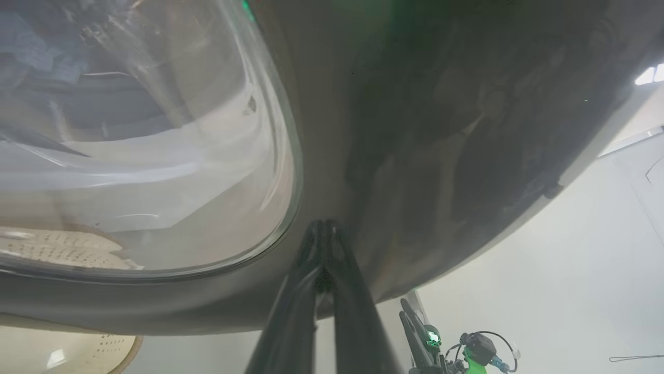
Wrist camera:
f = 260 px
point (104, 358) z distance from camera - 0.359 metres
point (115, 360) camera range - 0.362 metres
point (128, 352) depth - 0.370 metres
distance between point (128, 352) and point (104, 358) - 0.036 metres
